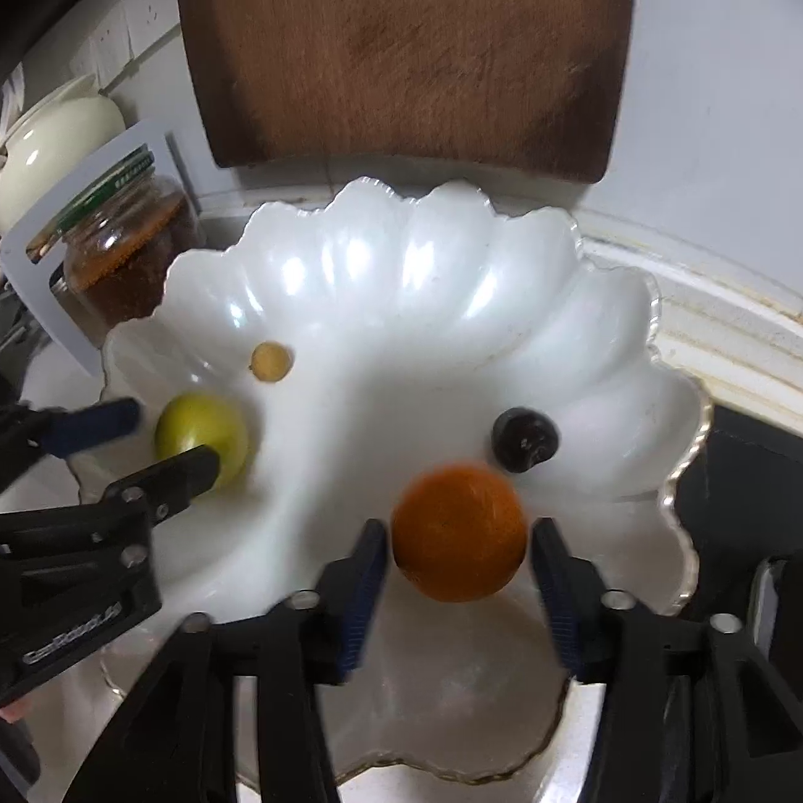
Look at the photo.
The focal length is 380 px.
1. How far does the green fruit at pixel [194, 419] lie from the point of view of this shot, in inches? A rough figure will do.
5
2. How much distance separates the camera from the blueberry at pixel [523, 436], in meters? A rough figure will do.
0.15
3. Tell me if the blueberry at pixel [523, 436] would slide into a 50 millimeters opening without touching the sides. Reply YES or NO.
YES
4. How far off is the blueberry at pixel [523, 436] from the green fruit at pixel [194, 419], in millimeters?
138
